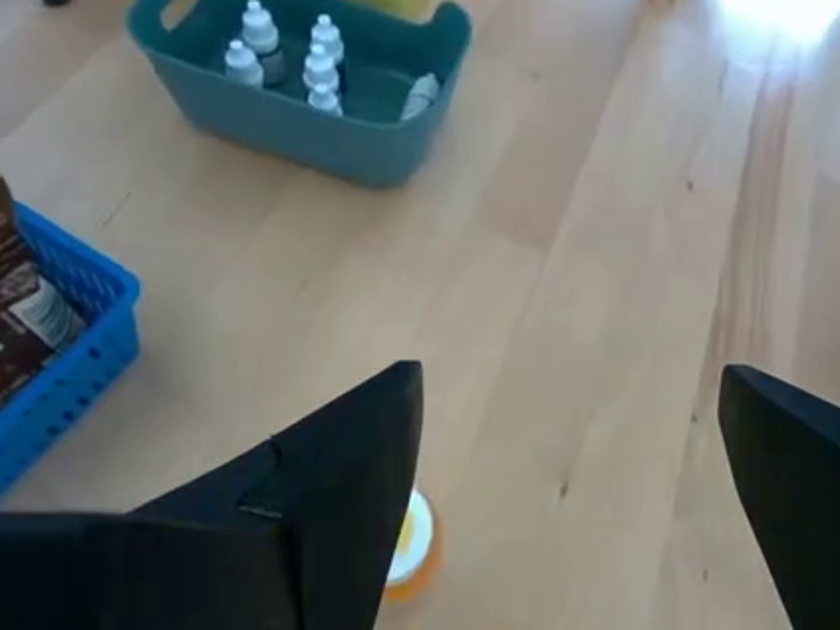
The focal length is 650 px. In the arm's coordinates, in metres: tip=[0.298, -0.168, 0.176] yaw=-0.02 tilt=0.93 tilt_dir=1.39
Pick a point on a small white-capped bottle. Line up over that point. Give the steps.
Small white-capped bottle: at (259, 24)
Going straight down, the gripper lands at: (442, 559)
Error right in the picture ≈ -0.117 m
Error up in the picture ≈ 0.251 m
Picture right, in the arm's axes = (cos(yaw), sin(yaw)) = (cos(-0.02), sin(-0.02)) = (1.000, -0.020)
Picture up, in the arm's axes = (-sin(yaw), cos(yaw)) = (0.020, 1.000)
Move = error right · picture right + error up · picture up = -0.117 · (1.000, -0.020) + 0.251 · (0.020, 1.000) = (-0.112, 0.253) m
New position = tip + move = (0.298, -0.168) + (-0.112, 0.253) = (0.186, 0.085) m
Distance to move = √((-0.112)² + 0.253²) = 0.277 m
Already lined up (within 0.02 m)? 0.277 ≥ 0.02, so no
